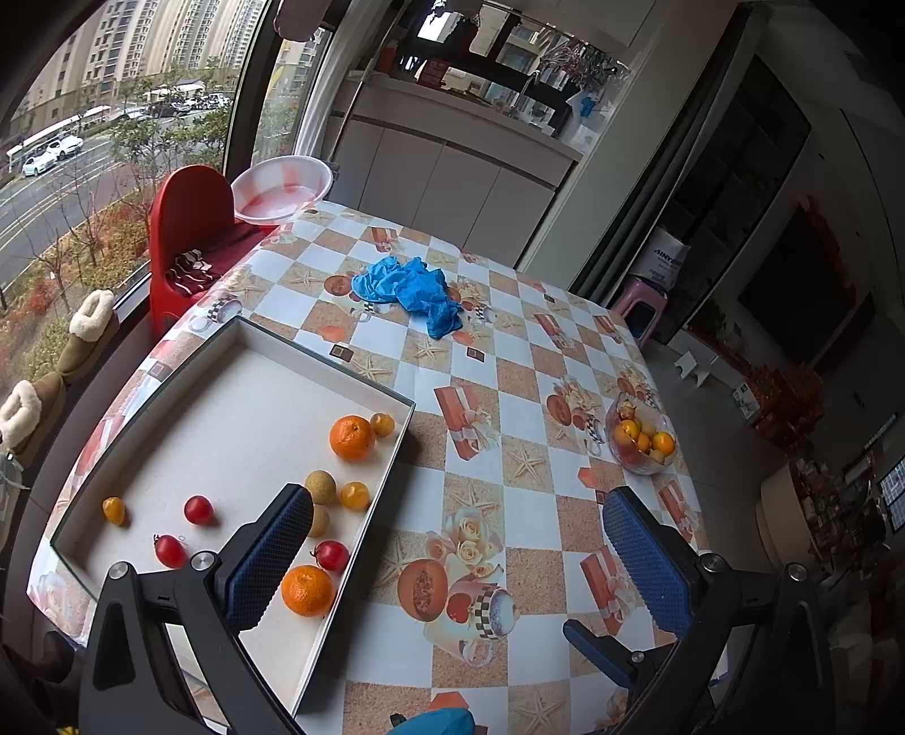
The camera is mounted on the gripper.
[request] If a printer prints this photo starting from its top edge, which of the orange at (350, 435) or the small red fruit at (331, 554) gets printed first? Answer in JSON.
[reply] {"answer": "the orange"}
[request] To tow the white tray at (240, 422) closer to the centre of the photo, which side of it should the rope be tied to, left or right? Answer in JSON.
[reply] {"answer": "right"}
